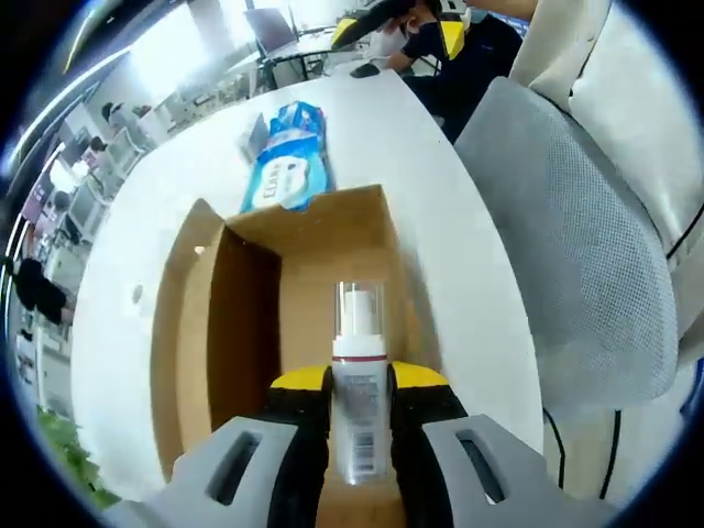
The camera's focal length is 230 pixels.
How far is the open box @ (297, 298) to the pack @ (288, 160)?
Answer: About 20.5cm
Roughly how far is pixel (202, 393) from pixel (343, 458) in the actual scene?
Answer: About 12.1cm
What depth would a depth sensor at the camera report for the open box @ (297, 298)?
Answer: About 24.6cm
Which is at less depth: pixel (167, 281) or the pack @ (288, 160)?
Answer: Pixel (167, 281)
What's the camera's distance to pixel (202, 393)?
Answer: About 12.8cm
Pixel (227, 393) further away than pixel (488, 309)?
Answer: No
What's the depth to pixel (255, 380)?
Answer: About 18.3cm
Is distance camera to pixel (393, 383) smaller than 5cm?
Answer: No
